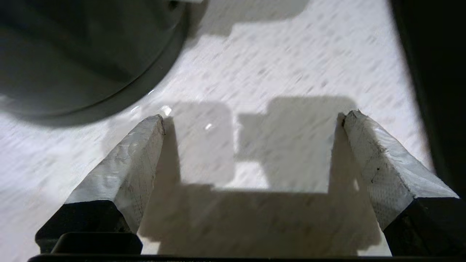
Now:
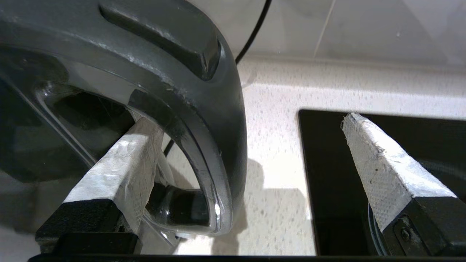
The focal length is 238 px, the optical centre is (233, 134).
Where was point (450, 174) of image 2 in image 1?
out of view
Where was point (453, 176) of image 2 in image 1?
out of view
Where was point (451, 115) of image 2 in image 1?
out of view
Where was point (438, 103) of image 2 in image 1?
out of view
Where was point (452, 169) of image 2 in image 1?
out of view
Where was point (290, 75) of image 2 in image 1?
out of view
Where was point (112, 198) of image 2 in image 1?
on the gripper
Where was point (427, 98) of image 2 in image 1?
out of view
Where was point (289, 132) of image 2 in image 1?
out of view
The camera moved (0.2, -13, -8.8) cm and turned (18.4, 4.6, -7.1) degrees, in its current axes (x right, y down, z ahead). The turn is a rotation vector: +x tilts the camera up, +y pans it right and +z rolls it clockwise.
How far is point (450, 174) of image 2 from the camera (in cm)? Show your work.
Match in image 1: out of view, so can't triangulate
Depth ~ 30.3 cm
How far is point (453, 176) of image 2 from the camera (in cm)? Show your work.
Match in image 1: out of view, so can't triangulate
Depth ~ 30.1 cm
